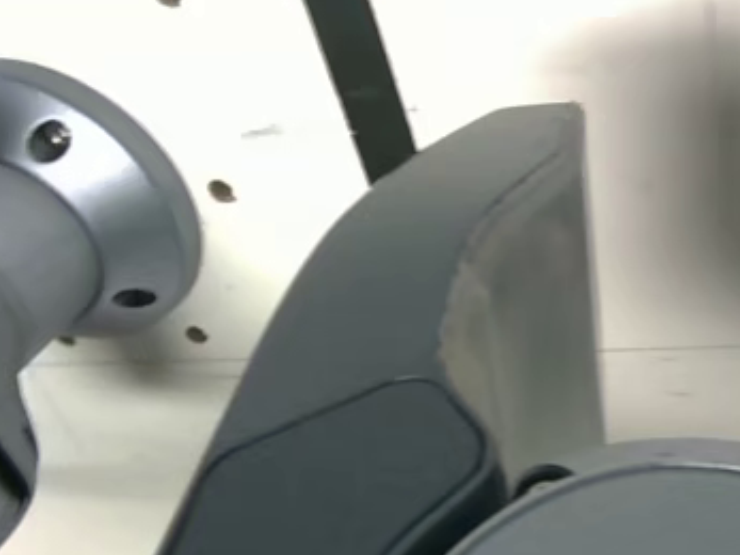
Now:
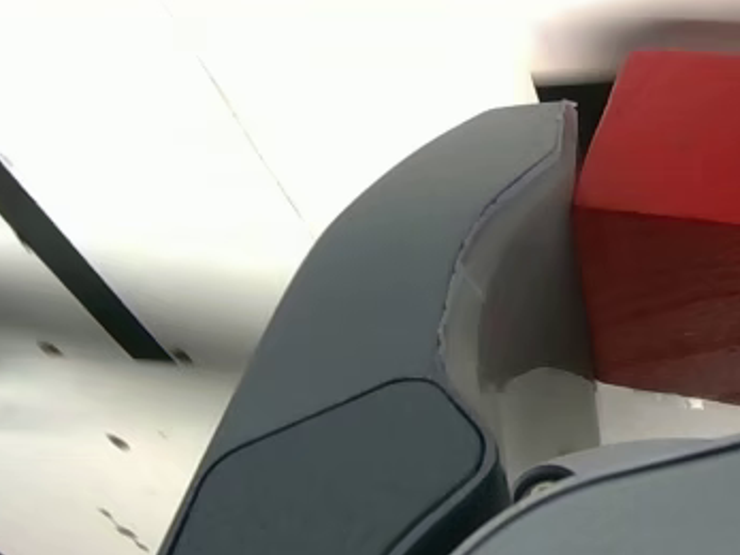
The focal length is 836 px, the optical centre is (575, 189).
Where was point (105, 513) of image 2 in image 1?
out of view
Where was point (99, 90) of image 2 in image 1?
[573, 24]
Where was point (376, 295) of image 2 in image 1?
on the gripper
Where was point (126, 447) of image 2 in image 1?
hidden
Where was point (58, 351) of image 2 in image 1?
hidden
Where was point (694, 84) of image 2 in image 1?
out of view
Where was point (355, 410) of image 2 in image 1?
on the gripper
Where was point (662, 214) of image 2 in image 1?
out of view
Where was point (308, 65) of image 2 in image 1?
out of view
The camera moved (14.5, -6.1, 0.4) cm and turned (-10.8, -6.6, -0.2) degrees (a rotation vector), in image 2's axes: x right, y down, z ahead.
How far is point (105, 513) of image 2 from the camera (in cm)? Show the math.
Same point in image 1: out of view, so can't triangulate
Depth by eye ~ 43.0 cm
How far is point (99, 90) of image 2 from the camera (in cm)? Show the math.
Same point in image 1: (573, 24)
Lens distortion: small
Without the rotation = (573, 24) rotated by (10.8, 6.6, 0.2) degrees = (674, -150)
Disparity in x = 674 - 99 = 575 px
Pixels from centre = 674 - 575 = 99 px
Depth = (focal length * move right - pixels from centre * move ahead) / disparity = (836 * 14.5 - 99 * 0.4) / 575 = (12122 - 39.6) / 575 = 12082.4 / 575 = 21.0 cm
